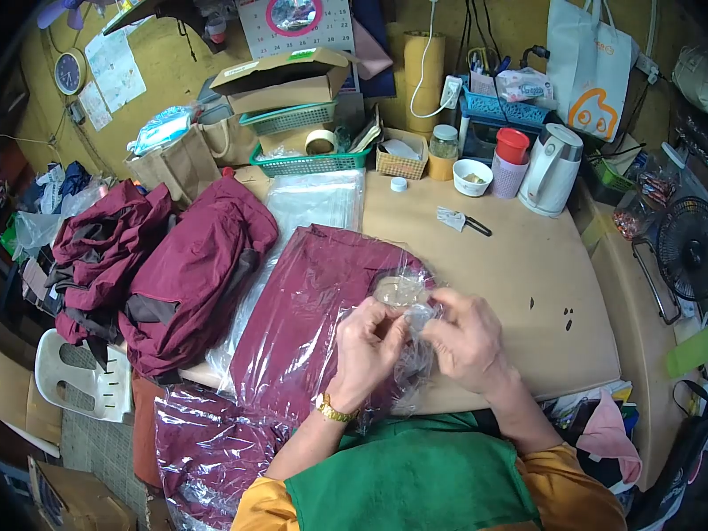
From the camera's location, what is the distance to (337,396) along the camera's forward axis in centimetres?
29.1

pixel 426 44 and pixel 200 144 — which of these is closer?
pixel 426 44

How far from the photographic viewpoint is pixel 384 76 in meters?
0.641

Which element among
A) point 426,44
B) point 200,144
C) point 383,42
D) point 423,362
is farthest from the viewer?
point 200,144

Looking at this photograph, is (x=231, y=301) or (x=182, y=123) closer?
(x=231, y=301)

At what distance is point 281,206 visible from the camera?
640 millimetres

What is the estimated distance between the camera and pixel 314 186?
0.659 metres

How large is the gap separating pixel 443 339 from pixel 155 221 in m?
0.661

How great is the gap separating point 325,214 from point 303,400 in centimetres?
39.7

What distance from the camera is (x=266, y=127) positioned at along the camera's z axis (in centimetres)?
60.4

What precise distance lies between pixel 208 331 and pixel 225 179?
16.68 inches

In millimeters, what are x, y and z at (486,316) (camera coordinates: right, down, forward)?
(134, 52, 251)

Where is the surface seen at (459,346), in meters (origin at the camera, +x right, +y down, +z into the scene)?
(0.105, 0.081, 0.248)

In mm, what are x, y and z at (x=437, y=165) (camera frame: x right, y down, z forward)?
(212, -258, 643)

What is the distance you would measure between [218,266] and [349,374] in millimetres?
336

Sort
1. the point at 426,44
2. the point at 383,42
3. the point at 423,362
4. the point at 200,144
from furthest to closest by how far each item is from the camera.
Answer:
the point at 200,144 > the point at 383,42 > the point at 426,44 > the point at 423,362

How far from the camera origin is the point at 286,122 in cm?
58.9

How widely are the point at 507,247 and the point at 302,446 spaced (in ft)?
1.767

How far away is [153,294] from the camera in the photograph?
1.503 feet

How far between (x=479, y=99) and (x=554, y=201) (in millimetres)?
311

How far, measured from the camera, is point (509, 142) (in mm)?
493

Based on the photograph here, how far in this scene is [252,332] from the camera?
44.6 cm

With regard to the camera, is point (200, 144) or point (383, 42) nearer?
point (383, 42)
